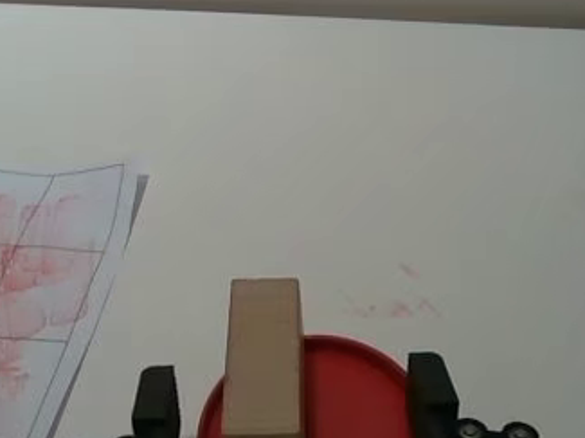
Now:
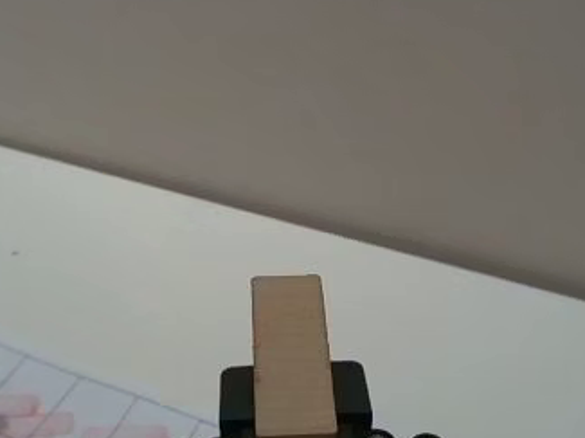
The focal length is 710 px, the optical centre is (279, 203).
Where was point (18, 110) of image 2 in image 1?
out of view
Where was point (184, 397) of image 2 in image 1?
out of view
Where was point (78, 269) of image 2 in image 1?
out of view
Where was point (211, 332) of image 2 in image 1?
out of view
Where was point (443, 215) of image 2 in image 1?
out of view
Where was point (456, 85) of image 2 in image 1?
out of view
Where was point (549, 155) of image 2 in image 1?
out of view
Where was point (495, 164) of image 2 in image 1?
out of view
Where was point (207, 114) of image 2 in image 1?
out of view
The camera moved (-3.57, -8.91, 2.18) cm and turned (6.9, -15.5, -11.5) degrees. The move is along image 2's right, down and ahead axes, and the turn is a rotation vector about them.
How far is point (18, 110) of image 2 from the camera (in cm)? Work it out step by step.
In image 1: out of view, so can't triangulate
Depth by eye ≈ 45.0 cm
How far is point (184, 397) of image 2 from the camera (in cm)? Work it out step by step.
In image 1: out of view, so can't triangulate
Depth by eye ≈ 30.2 cm
